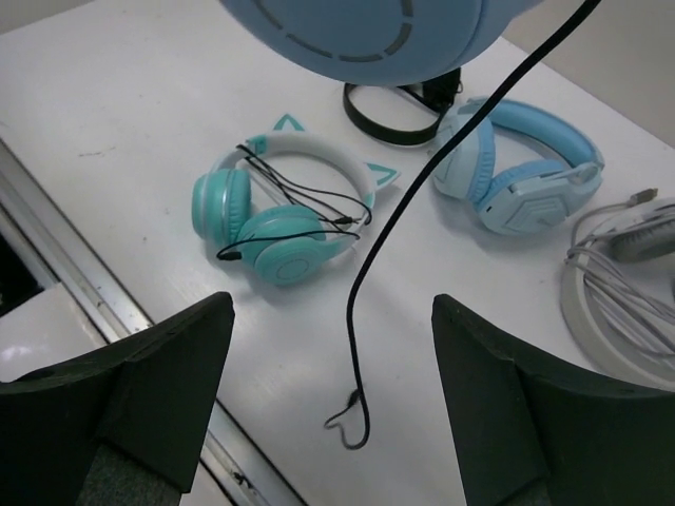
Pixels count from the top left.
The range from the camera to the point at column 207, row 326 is 12.2 centimeters.
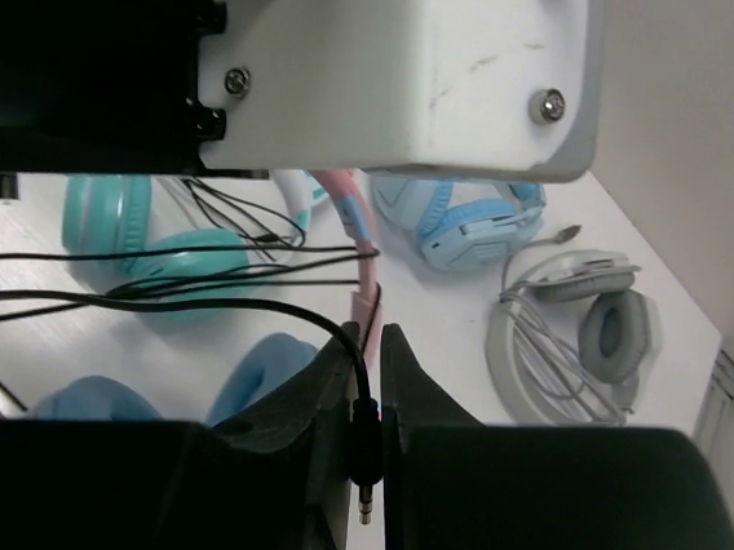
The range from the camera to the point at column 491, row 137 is 7.8 centimeters.
